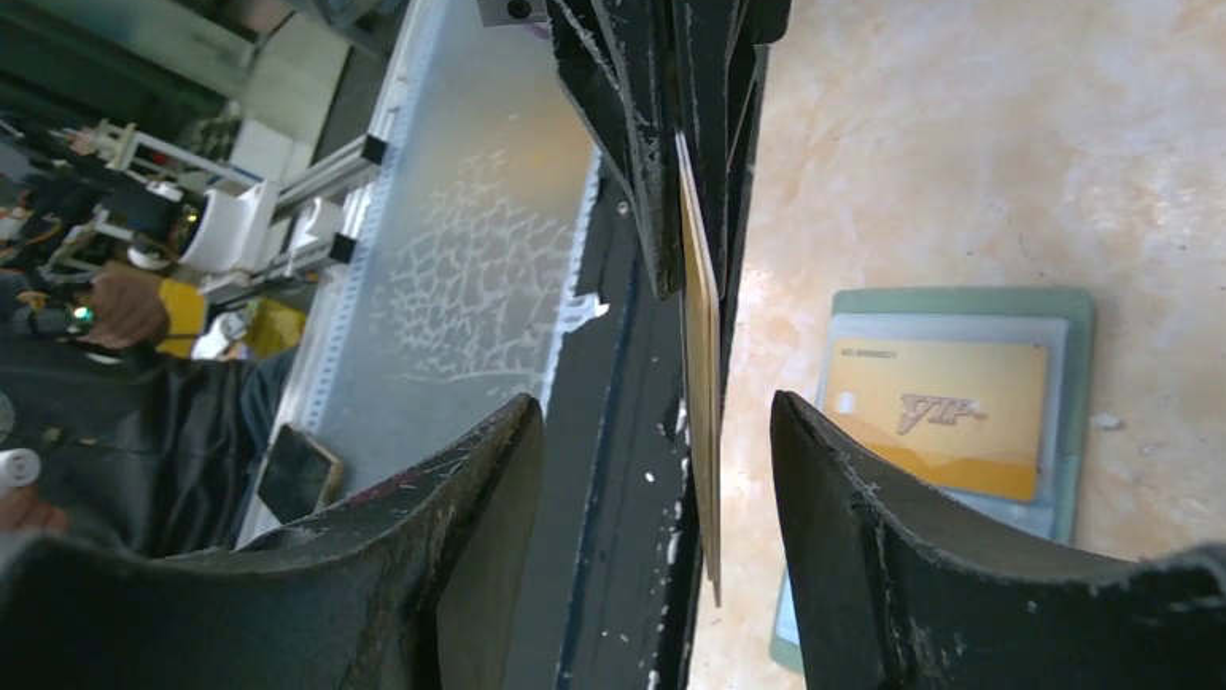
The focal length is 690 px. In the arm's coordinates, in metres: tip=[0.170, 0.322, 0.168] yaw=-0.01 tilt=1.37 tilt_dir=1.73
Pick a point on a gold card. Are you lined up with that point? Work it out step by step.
Gold card: pixel (938, 399)
Spot straight below the gripper: (924, 505)
Error right in the picture ≈ 0.016 m
Error up in the picture ≈ 0.036 m
Picture right, in the arm's axes = (cos(yaw), sin(yaw)) = (cos(-0.01), sin(-0.01)) = (1.000, -0.010)
Picture up, in the arm's axes = (-sin(yaw), cos(yaw)) = (0.010, 1.000)
Move = error right × picture right + error up × picture up = 0.016 × (1.000, -0.010) + 0.036 × (0.010, 1.000) = (0.016, 0.036) m
Goal = tip + move = (0.170, 0.322) + (0.016, 0.036) = (0.186, 0.358) m
Length of the move = √(0.016² + 0.036²) = 0.039 m
Lined up (within 0.02 m)? 0.039 ≥ 0.02, so no
